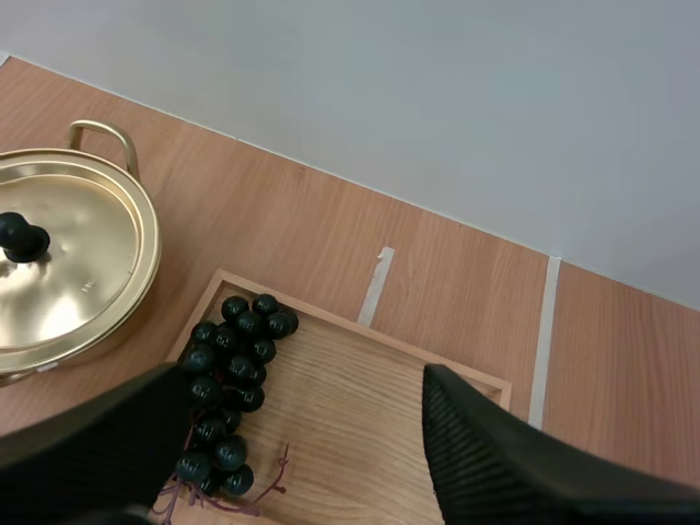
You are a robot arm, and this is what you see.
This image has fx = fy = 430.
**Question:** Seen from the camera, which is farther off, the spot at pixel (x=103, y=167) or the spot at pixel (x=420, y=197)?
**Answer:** The spot at pixel (x=420, y=197)

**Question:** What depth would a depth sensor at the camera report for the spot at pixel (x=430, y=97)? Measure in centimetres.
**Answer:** 32.2 cm

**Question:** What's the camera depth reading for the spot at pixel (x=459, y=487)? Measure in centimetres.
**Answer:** 8.5 cm

